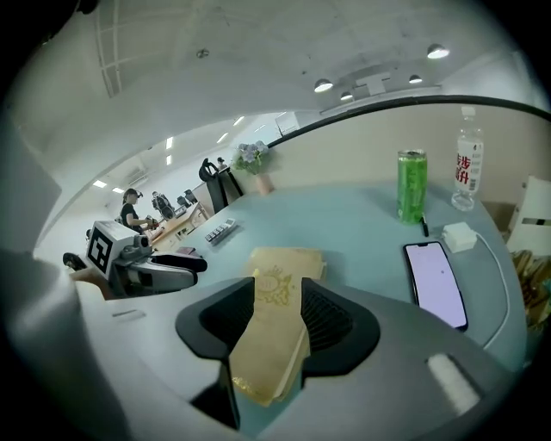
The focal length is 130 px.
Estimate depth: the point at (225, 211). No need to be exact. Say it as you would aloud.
eighty-three centimetres
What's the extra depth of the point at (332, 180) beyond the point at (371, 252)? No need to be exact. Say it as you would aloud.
thirty-two centimetres
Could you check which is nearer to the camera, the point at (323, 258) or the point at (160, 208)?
the point at (323, 258)
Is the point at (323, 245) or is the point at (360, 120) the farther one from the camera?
the point at (360, 120)
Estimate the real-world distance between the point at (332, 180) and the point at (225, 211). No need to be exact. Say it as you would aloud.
sixty-seven centimetres
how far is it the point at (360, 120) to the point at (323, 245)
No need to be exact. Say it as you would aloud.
forty-two centimetres
